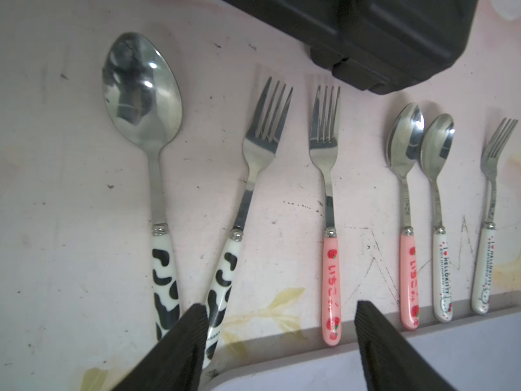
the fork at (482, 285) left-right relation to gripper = Right
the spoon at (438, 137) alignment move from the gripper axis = Right: 12.9 cm, up: 4.3 cm
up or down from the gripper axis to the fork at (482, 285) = Down
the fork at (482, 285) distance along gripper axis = 9.2 cm
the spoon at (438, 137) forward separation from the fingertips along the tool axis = 11.8 cm
